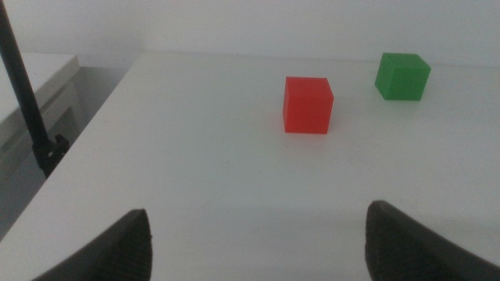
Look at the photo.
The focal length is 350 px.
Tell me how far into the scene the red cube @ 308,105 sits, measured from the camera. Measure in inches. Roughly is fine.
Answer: 16 inches
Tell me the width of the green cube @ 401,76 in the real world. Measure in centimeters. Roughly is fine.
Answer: 7 centimeters
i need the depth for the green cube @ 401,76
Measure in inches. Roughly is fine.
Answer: 19 inches
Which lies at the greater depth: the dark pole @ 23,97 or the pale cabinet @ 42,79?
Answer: The pale cabinet
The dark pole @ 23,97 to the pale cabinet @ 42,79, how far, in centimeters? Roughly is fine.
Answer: 12 centimeters
